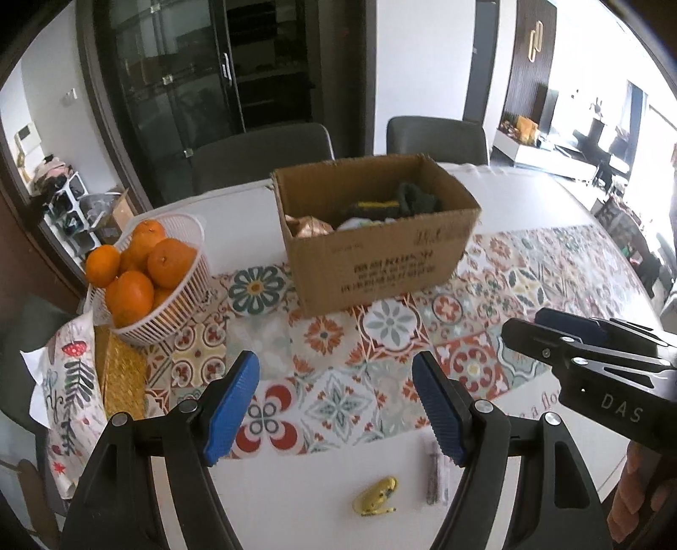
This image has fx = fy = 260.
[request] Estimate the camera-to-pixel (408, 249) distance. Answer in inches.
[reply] The camera sees pixel (408, 249) at a depth of 11.4 inches.
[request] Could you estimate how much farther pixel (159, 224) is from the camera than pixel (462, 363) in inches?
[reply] Relative to the camera, pixel (159, 224) is deeper than pixel (462, 363) by 3.6 inches.
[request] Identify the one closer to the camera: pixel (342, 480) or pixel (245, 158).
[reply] Between pixel (342, 480) and pixel (245, 158), the one closer to the camera is pixel (342, 480).
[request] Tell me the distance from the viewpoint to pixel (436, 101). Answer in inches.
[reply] The z-distance from the camera to pixel (436, 101) is 45.3 inches.
